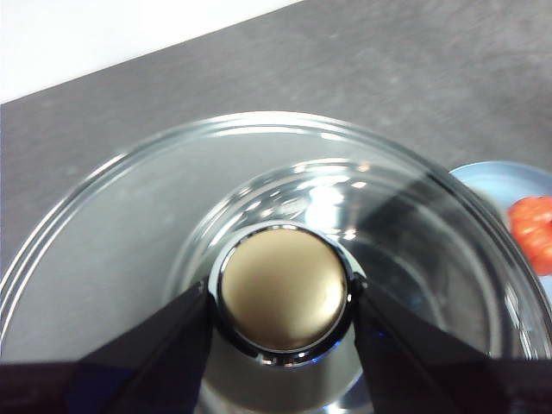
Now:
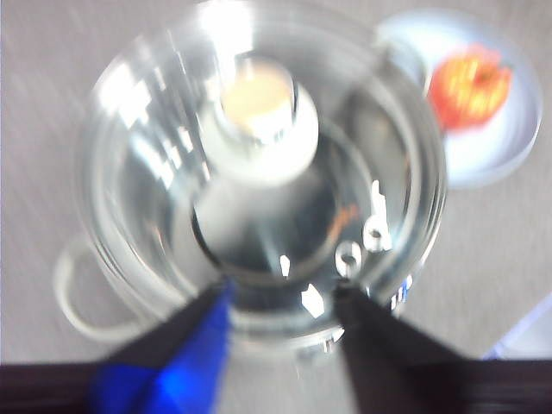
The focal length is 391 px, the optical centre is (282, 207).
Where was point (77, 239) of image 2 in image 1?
hidden
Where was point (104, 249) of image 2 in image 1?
hidden
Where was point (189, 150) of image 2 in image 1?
hidden
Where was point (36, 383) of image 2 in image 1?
on the gripper
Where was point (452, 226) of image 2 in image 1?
hidden
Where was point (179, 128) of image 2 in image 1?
hidden
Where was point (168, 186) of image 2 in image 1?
hidden
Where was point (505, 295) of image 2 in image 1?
out of view
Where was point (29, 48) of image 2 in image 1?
hidden
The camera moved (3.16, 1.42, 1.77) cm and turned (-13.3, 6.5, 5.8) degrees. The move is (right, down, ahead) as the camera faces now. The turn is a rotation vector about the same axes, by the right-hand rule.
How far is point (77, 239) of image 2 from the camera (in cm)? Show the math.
Same point in image 1: hidden, so can't triangulate
Depth: about 39.4 cm
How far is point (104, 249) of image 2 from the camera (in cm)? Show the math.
Same point in image 1: hidden, so can't triangulate
Depth: about 24.5 cm
